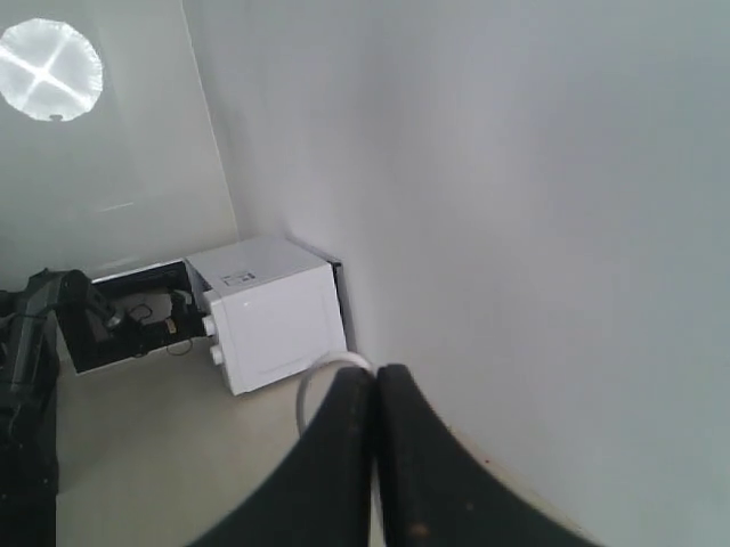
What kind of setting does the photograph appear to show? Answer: It appears to be an indoor space with plain, pale walls.
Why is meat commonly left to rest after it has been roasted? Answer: Resting allows the meat to retain more of its juices when it is carved.
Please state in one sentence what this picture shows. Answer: The picture shows a white box-shaped object with two round knobs near a pale wall, with dark mechanical equipment to the left and a dark gripper at the bottom.
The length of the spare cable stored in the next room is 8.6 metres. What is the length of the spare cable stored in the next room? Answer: The spare cable is 8.6 metres long.
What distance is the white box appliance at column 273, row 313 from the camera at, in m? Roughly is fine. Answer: 1.3
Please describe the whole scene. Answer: The view is tilted and shows a plain indoor area with large, pale grey walls. A white box with knob-like parts sits beside a dark open container or frame, and dark mechanical equipment stands at the left edge. A round, pale object with a bright cross pattern is at the upper left, while dark gripper parts and a curved white cable or tube are in the foreground.
